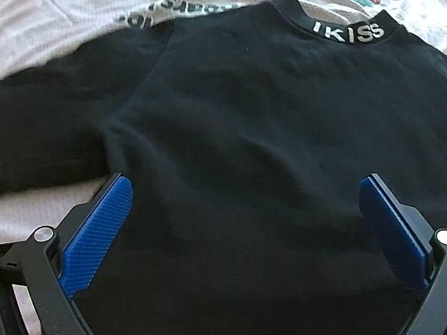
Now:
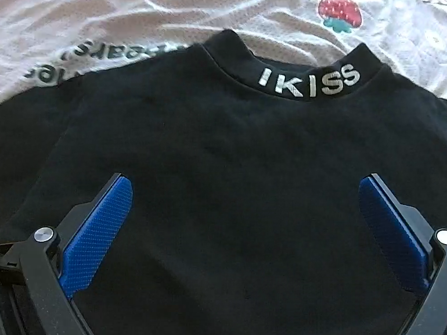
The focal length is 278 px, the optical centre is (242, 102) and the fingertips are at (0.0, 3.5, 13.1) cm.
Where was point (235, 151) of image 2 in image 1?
[301, 71]
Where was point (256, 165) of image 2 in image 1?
[318, 80]
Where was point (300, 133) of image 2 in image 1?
[346, 63]
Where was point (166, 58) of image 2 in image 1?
[245, 9]
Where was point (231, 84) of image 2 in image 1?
[293, 29]
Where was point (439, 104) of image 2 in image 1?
[444, 57]
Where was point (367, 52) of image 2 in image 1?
[387, 16]
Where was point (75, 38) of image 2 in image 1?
out of view
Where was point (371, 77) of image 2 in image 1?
[391, 33]
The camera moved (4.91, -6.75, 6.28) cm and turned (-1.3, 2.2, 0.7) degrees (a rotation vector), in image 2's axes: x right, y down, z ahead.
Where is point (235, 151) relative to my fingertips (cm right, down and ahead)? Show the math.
Same point in image 1: (301, 71)
Lens distortion: small
Without the rotation = (301, 71) rotated by (1.3, -2.2, -0.7) degrees = (290, 64)
Disparity in y = 64 - 151 = -87 px
Pixels from centre = 64 - 102 = -38 px
Depth = (focal length * move down - pixels from centre * move ahead) / disparity = (278 * (-6.75) - (-38) * 6.28) / (-87) = (-1876.5 - (-238.64)) / (-87) = -1637.86 / (-87) = 18.8 cm
Right of the camera = (x - centre x) * depth / focal length = (235 - 242) * 18.8 / 278 = -0.5 cm
Down from the camera = (y - centre y) * depth / focal length = (151 - 102) * 18.8 / 278 = 3.3 cm
From the fingertips = (right, down, depth) - fingertips = (-0.5, 3.3, 18.8) - (0.0, 3.5, 13.1) = (-0.5, -0.2, 5.7) cm
Would closing now pinch that exact spot? no
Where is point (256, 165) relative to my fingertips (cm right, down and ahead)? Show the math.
Same point in image 1: (318, 80)
Lens distortion: small
Without the rotation = (318, 80) rotated by (1.3, -2.2, -0.7) degrees = (306, 73)
Disparity in y = 73 - 165 = -92 px
Pixels from centre = 73 - 102 = -29 px
Depth = (focal length * move down - pixels from centre * move ahead) / disparity = (278 * (-6.75) - (-29) * 6.28) / (-92) = (-1876.5 - (-182.12)) / (-92) = -1694.38 / (-92) = 18.4 cm
Right of the camera = (x - centre x) * depth / focal length = (256 - 242) * 18.4 / 278 = 0.9 cm
Down from the camera = (y - centre y) * depth / focal length = (165 - 102) * 18.4 / 278 = 4.2 cm
From the fingertips = (right, down, depth) - fingertips = (0.9, 4.2, 18.4) - (0.0, 3.5, 13.1) = (0.9, 0.7, 5.3) cm
Would closing now pinch that exact spot? no
